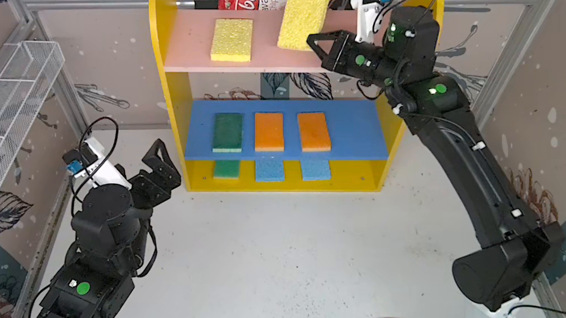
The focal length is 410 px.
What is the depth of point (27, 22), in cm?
96.7
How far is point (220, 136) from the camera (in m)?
0.992
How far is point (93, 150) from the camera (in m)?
0.569
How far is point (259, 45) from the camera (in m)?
0.812
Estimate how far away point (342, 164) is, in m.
1.112
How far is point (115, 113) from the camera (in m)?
1.222
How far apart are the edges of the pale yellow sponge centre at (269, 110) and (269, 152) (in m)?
0.123
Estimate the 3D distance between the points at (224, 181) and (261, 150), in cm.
16.1
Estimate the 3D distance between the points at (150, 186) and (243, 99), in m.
0.674
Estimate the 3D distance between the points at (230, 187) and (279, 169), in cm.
13.8
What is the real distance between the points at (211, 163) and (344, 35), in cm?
58.3
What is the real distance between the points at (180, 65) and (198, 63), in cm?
3.5
